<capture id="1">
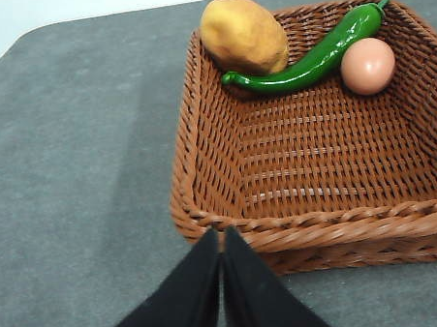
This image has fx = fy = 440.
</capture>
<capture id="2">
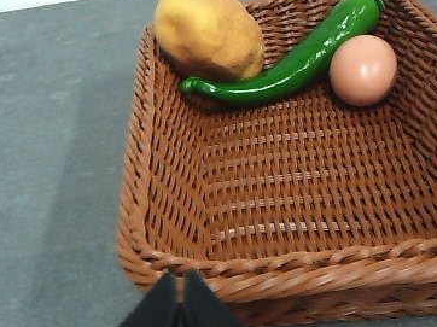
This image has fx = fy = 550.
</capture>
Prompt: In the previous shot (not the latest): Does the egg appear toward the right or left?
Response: right

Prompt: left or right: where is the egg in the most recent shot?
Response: right

